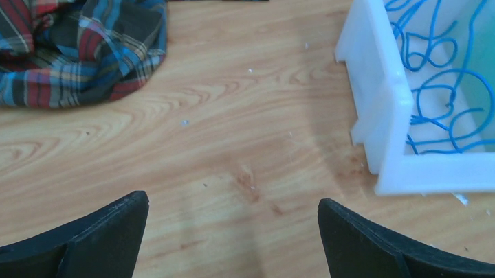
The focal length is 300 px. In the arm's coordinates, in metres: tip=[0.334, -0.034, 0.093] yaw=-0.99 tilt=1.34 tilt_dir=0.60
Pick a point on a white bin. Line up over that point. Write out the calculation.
White bin: at (422, 169)
Going straight down, the gripper lands at: (239, 238)
Gap right in the image ~ 0.123 m
Gap up in the image ~ 0.038 m
Image right, in the arm's axes = (cos(yaw), sin(yaw)) = (cos(-0.99), sin(-0.99)) = (0.549, -0.836)
Image up, in the arm's axes = (-sin(yaw), cos(yaw)) = (0.836, 0.549)
Move = gap right * image right + gap up * image up = 0.123 * (0.549, -0.836) + 0.038 * (0.836, 0.549) = (0.099, -0.082) m
Target = tip + move = (0.334, -0.034) + (0.099, -0.082) = (0.433, -0.116) m
Length of the move = sqrt(0.099**2 + (-0.082)**2) = 0.129 m
Lined up already (within 0.02 m)? 0.129 >= 0.02, so no
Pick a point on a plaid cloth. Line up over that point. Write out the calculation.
Plaid cloth: at (35, 52)
Going straight down, the gripper lands at: (239, 238)
Gap right in the image ~ -0.190 m
Gap up in the image ~ 0.161 m
Image right, in the arm's axes = (cos(yaw), sin(yaw)) = (cos(-0.99), sin(-0.99)) = (0.549, -0.836)
Image up, in the arm's axes = (-sin(yaw), cos(yaw)) = (0.836, 0.549)
Move = gap right * image right + gap up * image up = -0.190 * (0.549, -0.836) + 0.161 * (0.836, 0.549) = (0.030, 0.247) m
Target = tip + move = (0.334, -0.034) + (0.030, 0.247) = (0.364, 0.213) m
Length of the move = sqrt(0.030**2 + 0.247**2) = 0.249 m
Lined up already (within 0.02 m)? 0.249 >= 0.02, so no
